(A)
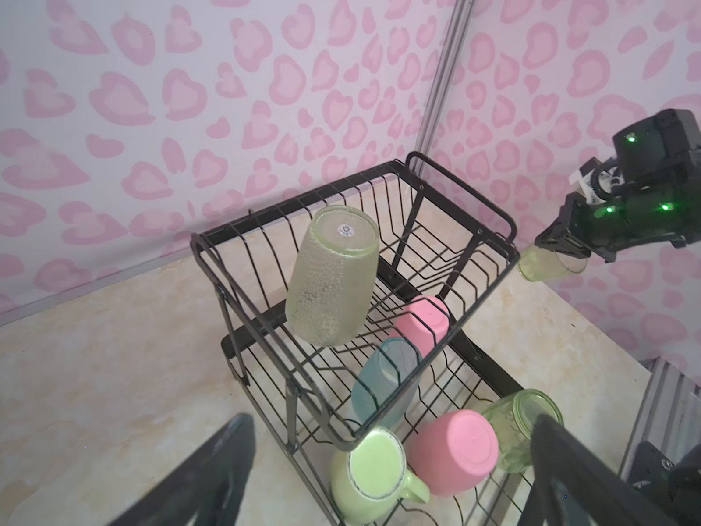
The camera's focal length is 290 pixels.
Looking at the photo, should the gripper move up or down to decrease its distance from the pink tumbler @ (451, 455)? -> down
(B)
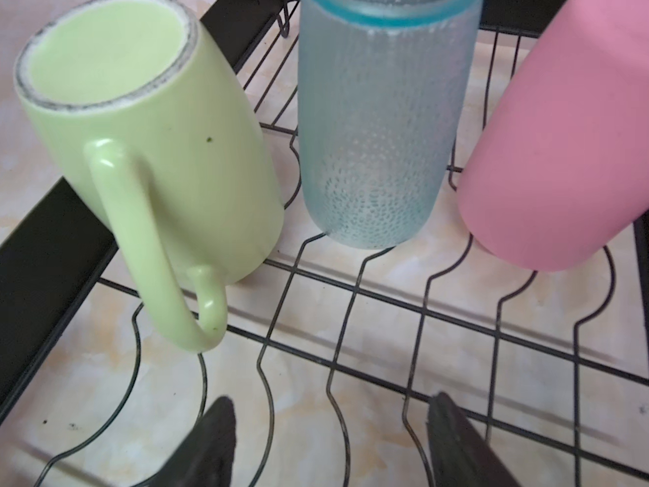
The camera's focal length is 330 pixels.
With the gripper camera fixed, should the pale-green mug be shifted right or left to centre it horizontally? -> right
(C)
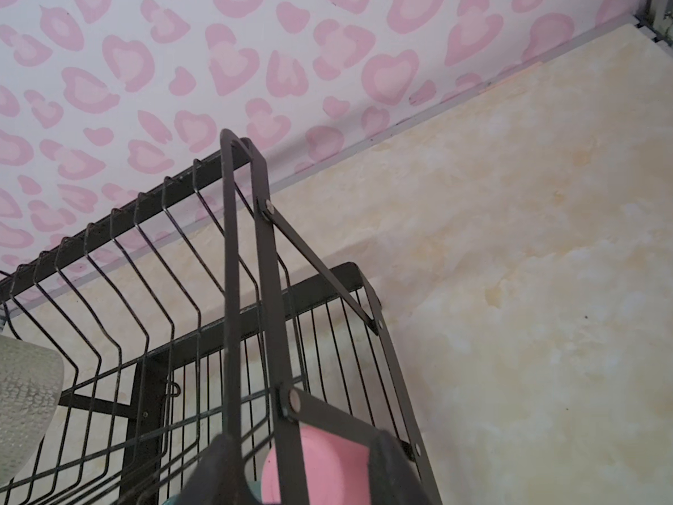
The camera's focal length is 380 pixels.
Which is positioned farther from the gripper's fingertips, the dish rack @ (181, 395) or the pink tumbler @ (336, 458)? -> the dish rack
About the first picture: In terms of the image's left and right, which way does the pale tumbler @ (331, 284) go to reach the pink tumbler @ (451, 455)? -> right
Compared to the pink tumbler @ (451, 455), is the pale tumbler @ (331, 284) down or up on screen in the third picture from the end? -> up
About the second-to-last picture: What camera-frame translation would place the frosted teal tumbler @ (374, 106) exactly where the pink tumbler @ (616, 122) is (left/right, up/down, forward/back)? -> 0.077 metres right, 0.007 metres down and 0.007 metres back
